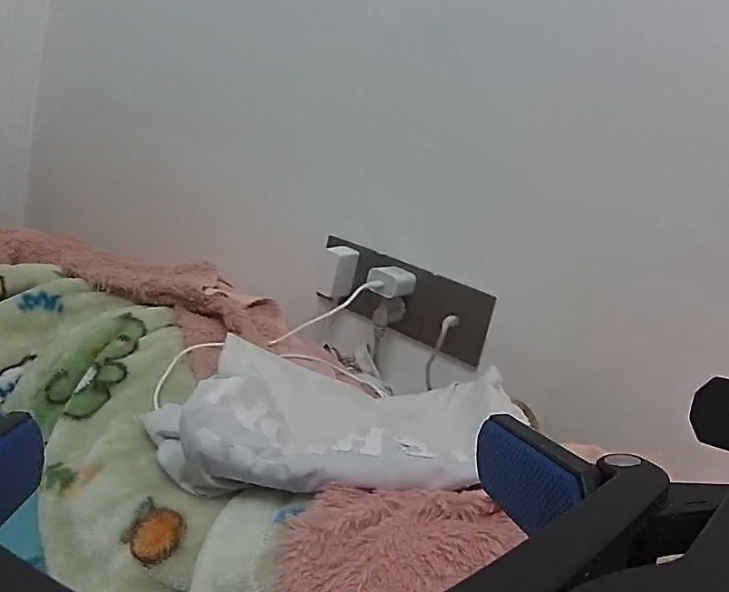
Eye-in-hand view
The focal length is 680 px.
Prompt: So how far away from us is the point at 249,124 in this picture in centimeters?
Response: Estimated at 100.2 cm.

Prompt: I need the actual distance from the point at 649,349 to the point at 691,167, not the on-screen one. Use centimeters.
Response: They're about 19.5 cm apart.

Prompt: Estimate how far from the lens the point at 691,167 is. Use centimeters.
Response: Maybe 63.0 cm.

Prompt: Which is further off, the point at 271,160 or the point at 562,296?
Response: The point at 271,160 is deeper.

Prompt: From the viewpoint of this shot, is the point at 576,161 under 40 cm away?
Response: no

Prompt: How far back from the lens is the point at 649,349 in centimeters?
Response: Looks like 68.1 cm.

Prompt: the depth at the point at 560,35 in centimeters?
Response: That's 69.5 cm.

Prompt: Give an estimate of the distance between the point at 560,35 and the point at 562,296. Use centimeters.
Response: About 28.9 cm apart.

